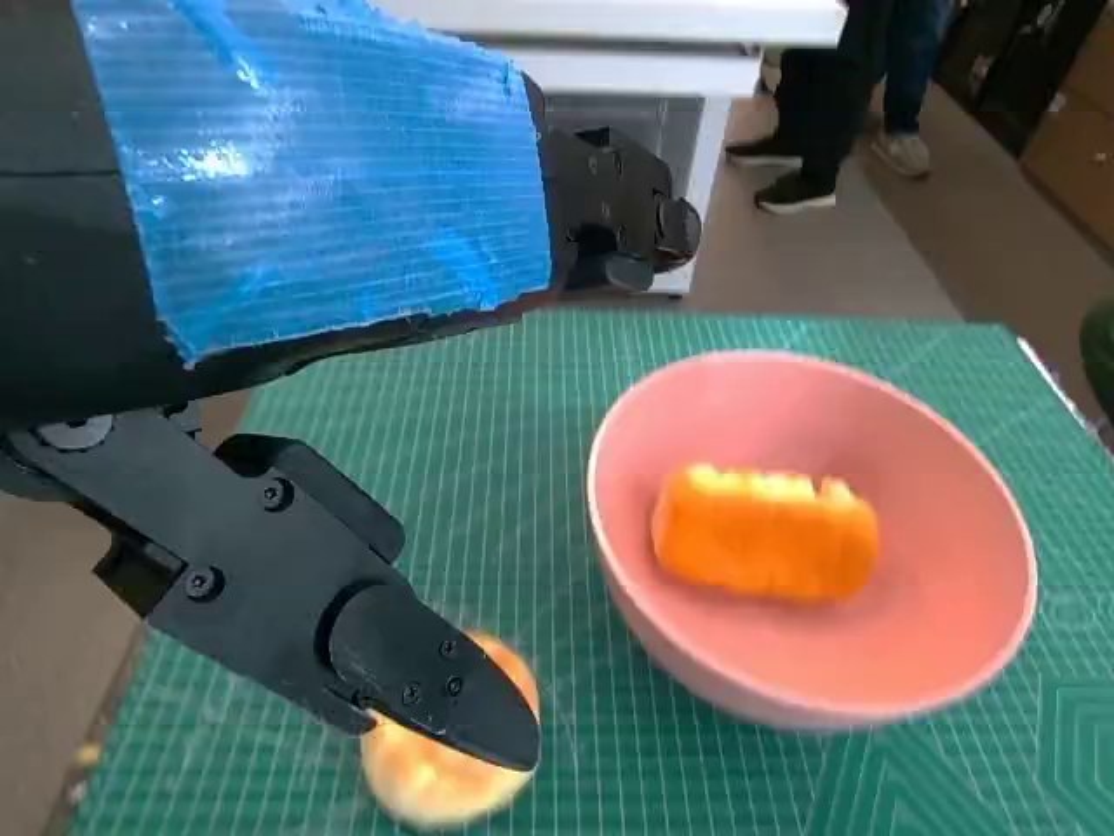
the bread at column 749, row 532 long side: 10.5 centimeters.
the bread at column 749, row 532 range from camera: 31.9 centimeters.
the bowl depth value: 30.5 centimeters.
